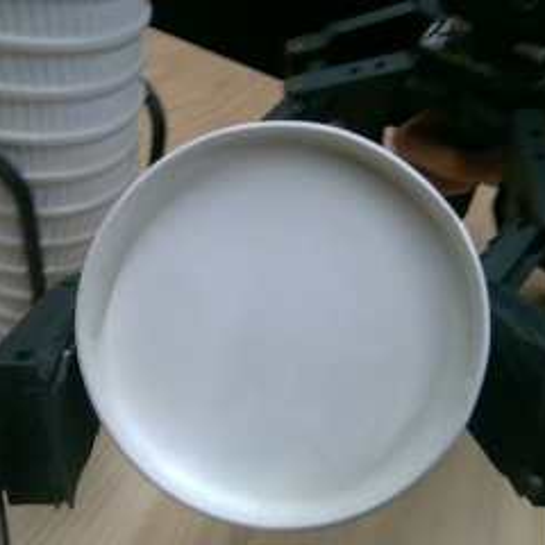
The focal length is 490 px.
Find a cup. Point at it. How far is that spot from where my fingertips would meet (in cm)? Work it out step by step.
Where the fingertips would meet: at (265, 300), depth ≈ 11.2 cm
Cup: at (284, 325), depth ≈ 7.3 cm
Ahead = object depth − fingertip depth = 7.3 − 11.2 = -3.9 cm
Right of the fingertips ≈ -0.1 cm
Down from the fingertips ≈ 0.1 cm
Straight-line distance = √(ahead² + right² + down²) = √((-3.9)² + (-0.1)² + 0.1²) = 3.9 cm
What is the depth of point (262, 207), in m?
0.073
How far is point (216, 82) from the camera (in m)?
0.514
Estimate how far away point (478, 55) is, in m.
0.166
